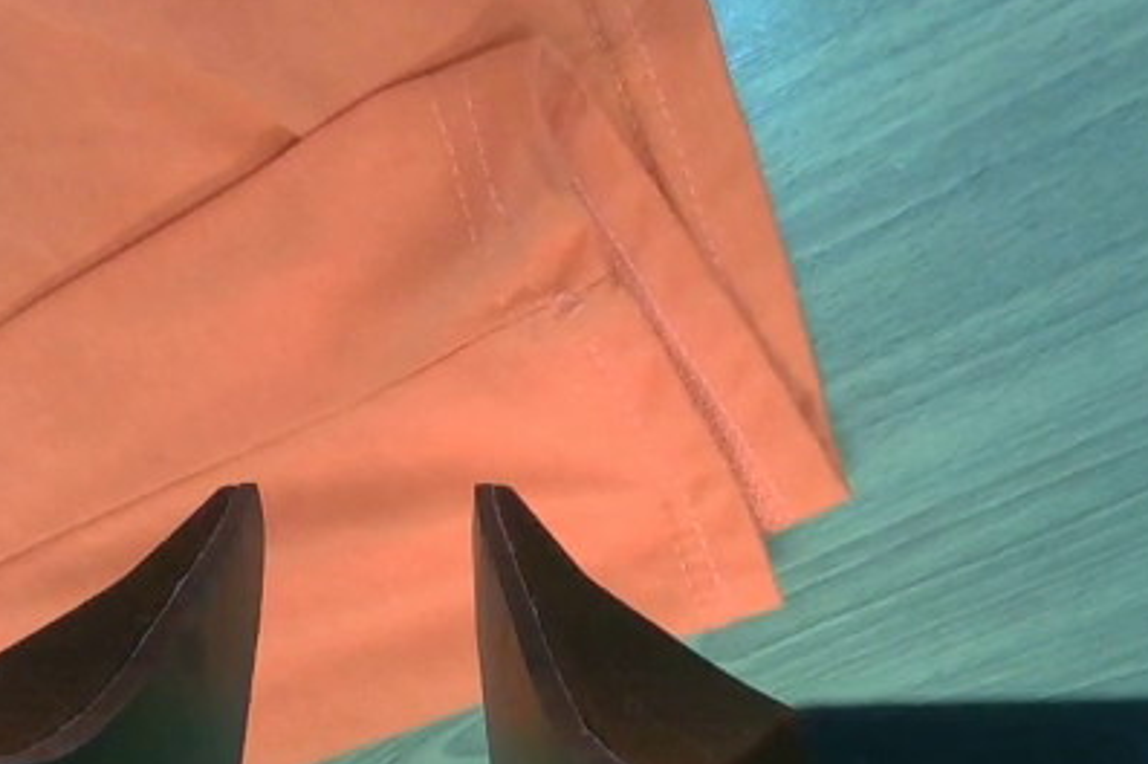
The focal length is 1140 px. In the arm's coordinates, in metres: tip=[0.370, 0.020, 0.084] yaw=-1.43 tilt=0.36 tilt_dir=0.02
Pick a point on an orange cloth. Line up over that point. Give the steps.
Orange cloth: at (59, 96)
Where the gripper would land: (358, 293)
Gap right in the picture ≈ -0.048 m
Gap up in the picture ≈ 0.038 m
Picture right, in the arm's axes = (cos(yaw), sin(yaw)) = (cos(-1.43), sin(-1.43)) = (0.140, -0.990)
Picture up, in the arm's axes = (-sin(yaw), cos(yaw)) = (0.990, 0.140)
Move = gap right × picture right + gap up × picture up = -0.048 × (0.140, -0.990) + 0.038 × (0.990, 0.140) = (0.031, 0.053) m
Target = tip + move = (0.370, 0.020) + (0.031, 0.053) = (0.401, 0.073) m
Distance to move = √(0.031² + 0.053²) = 0.061 m
Lined up to begin with (within 0.02 m)? 0.061 ≥ 0.02, so no
